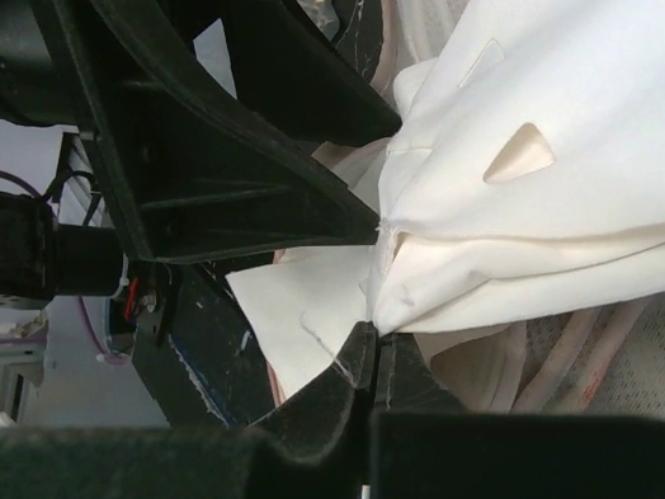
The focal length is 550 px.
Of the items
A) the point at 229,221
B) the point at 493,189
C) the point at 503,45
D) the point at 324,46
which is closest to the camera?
the point at 493,189

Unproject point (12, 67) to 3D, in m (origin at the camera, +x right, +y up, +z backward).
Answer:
(-0.103, 0.059, -0.196)

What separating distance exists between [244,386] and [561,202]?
0.287m

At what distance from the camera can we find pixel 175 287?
459 millimetres

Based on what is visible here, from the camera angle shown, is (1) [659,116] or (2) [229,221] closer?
(1) [659,116]

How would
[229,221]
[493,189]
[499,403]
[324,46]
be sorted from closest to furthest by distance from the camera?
[493,189], [499,403], [229,221], [324,46]

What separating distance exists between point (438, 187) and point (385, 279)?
28 millimetres

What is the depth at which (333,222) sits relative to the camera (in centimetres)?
19.1

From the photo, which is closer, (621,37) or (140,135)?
(621,37)

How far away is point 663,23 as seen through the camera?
106 millimetres

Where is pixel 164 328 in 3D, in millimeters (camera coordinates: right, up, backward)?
(-134, -65, -469)

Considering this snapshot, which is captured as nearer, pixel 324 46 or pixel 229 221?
pixel 229 221

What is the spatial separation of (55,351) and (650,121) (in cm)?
78.6

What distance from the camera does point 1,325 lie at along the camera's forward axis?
2.645ft

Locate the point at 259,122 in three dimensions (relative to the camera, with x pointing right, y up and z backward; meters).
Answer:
(-0.022, 0.039, -0.175)

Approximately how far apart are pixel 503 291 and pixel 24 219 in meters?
0.434

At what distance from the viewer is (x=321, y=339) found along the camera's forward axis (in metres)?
0.235

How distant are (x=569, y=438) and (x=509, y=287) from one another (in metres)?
0.097

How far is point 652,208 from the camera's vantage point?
102 millimetres

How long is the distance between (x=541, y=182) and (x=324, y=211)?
8.5 cm

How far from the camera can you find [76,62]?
15.6 centimetres

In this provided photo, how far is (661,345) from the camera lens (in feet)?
0.517

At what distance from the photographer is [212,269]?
0.412 m
